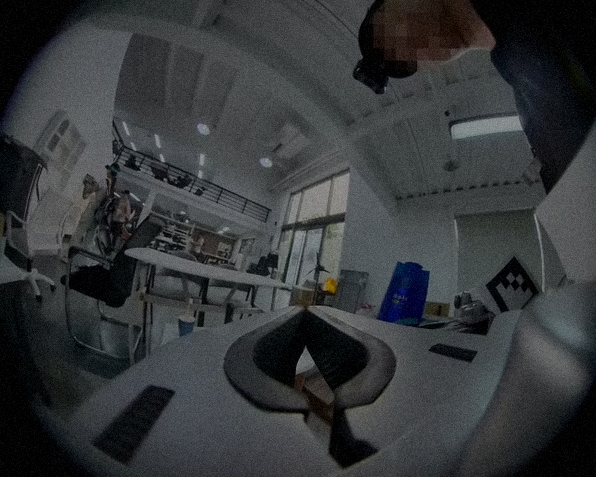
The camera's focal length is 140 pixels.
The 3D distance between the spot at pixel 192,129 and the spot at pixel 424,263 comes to 884 centimetres.
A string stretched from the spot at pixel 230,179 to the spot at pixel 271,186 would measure 206 centimetres.
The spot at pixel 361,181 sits 345 centimetres from the camera.
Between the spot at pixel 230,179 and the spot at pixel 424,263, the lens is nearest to the spot at pixel 424,263.
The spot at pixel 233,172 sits 583 centimetres from the camera.
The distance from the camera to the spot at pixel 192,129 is 427 centimetres.
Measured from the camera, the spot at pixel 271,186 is 695 centimetres away.
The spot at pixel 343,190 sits 424 centimetres from the camera.
